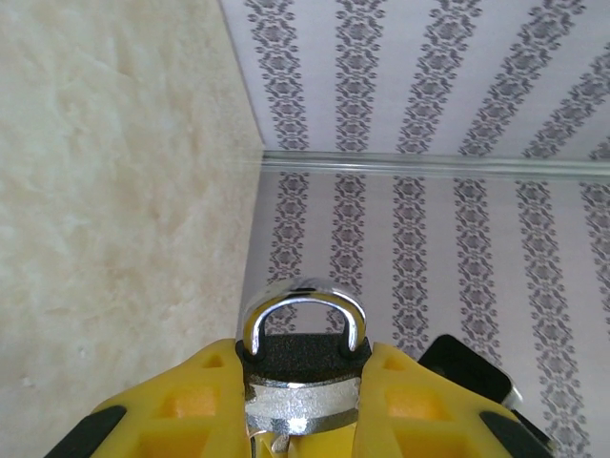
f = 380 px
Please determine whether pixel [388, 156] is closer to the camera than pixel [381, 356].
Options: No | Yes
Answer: No
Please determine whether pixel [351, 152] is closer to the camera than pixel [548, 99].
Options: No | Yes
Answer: No
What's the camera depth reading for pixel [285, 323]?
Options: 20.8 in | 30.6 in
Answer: 30.6 in
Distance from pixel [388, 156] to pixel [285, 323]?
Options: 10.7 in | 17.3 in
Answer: 17.3 in
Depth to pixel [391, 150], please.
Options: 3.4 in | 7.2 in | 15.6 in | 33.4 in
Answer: 33.4 in
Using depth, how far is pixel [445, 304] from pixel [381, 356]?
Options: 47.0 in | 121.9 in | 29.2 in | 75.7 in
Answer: 29.2 in
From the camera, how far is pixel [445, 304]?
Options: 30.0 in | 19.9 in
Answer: 30.0 in
